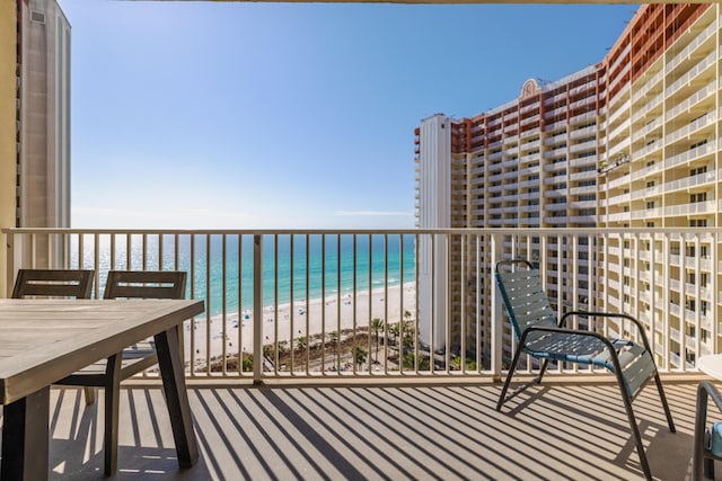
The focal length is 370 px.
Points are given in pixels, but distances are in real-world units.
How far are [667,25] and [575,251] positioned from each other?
16990 mm

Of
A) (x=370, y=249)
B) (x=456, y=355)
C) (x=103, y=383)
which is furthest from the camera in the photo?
(x=456, y=355)

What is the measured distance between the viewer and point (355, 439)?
1.80 m

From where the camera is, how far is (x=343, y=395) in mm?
2303

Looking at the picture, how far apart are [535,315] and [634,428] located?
810 millimetres

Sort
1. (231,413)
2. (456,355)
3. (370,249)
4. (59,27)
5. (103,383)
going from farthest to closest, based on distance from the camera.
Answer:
1. (456,355)
2. (59,27)
3. (370,249)
4. (231,413)
5. (103,383)

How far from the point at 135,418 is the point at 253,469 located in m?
0.87

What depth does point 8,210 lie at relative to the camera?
261 centimetres

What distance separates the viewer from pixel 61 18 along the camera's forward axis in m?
3.72

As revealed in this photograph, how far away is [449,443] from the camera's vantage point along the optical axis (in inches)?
69.1

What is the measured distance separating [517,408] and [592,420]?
1.22 feet

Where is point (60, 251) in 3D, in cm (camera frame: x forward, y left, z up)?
(287, 232, -9)

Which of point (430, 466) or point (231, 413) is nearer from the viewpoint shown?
point (430, 466)

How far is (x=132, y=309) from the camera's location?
57.9 inches

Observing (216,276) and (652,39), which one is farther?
(216,276)

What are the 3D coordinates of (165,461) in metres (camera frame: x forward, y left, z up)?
(1.62, 0.85, -0.96)

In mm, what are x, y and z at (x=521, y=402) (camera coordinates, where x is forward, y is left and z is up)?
(2186, -948, -958)

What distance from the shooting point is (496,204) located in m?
17.7

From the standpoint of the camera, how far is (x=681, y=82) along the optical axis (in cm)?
1274

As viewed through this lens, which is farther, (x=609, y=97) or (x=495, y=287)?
(x=609, y=97)

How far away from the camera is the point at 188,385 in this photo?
7.96ft

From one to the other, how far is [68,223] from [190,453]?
11.2ft

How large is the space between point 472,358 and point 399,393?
17.5 metres
